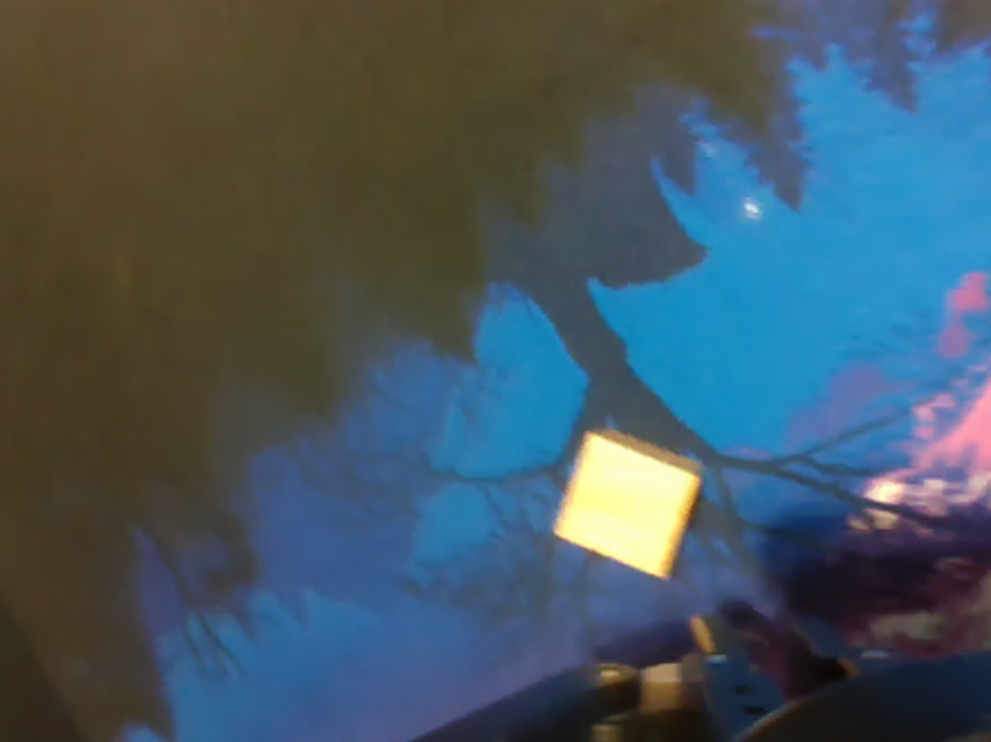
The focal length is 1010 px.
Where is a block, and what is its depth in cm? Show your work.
Location: (631, 494)
Endpoints: (569, 481), (688, 522)
Size in the image = √((688 - 569)² + (522 - 481)²) = 126 px
Real size ≈ 3.3 cm
Distance from the camera = focal length × real size / size in the image = 1010 × 3.3 / 126 = 26.5 cm
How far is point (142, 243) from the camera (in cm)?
32.2
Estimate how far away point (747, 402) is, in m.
0.29
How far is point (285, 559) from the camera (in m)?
0.32
